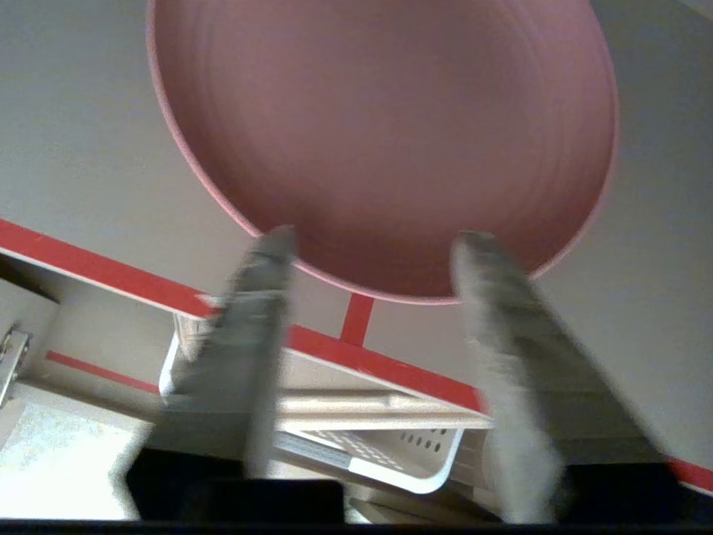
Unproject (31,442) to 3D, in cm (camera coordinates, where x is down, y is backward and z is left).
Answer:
(20.3, -53.5, 37.7)

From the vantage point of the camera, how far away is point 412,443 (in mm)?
406

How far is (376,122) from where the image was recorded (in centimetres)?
19.6

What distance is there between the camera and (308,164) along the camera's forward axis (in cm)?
18.6

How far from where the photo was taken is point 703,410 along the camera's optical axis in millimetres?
229

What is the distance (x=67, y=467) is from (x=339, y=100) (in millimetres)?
568

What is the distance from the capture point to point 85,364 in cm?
51.2

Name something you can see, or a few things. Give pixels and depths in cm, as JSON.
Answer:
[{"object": "dish", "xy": [379, 134], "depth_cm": 19.6}]

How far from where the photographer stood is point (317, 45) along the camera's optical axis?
19.4cm

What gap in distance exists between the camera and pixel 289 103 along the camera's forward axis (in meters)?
0.187

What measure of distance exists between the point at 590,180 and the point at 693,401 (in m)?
0.117

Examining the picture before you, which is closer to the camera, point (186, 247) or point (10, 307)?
point (186, 247)

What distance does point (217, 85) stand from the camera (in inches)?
6.89

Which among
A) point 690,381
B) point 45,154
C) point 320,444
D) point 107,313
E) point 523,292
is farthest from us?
point 107,313

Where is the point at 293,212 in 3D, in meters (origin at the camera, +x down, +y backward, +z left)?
(-0.021, -0.181, 0.024)

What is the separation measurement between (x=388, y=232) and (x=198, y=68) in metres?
0.092

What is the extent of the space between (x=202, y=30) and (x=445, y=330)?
14.6 cm

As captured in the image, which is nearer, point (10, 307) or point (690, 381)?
point (690, 381)
